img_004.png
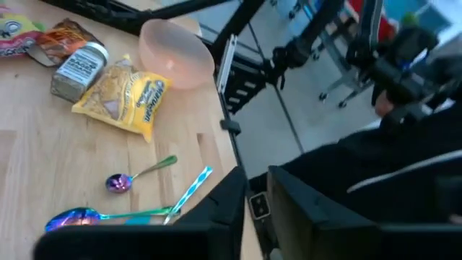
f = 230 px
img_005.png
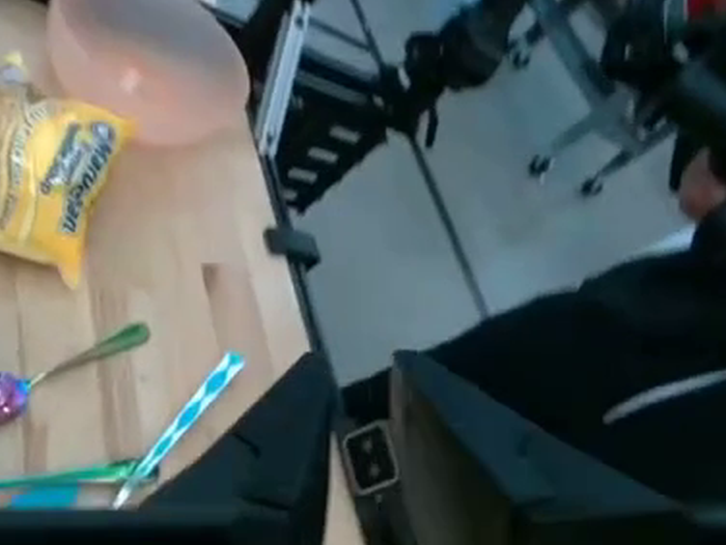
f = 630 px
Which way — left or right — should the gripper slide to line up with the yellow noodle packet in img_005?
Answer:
Left
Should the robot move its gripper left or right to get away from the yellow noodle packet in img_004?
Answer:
Right
